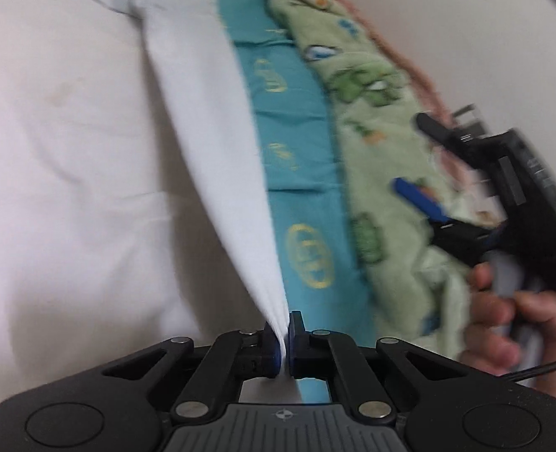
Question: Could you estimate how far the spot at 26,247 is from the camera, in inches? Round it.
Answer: roughly 5 in

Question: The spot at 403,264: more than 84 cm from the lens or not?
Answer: no

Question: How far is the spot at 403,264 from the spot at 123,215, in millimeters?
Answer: roughly 365 mm

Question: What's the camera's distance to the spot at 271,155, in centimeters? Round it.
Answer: roughly 38 cm

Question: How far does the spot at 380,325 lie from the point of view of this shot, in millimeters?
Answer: roughly 400 mm

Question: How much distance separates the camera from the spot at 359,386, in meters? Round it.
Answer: roughly 0.07 m

